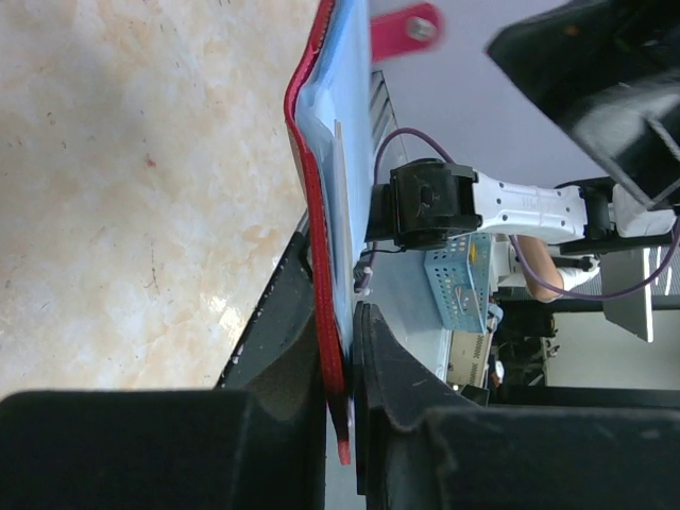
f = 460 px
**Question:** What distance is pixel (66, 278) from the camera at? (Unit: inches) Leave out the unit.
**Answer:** 9.2

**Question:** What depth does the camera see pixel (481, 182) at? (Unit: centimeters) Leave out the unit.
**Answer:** 46.6

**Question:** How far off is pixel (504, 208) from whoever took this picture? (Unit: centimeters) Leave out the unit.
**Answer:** 47.9

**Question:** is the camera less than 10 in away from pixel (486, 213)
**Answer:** No

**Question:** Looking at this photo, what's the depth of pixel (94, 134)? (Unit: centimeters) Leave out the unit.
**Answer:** 25.5

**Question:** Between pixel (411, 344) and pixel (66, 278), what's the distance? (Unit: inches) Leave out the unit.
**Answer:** 23.3

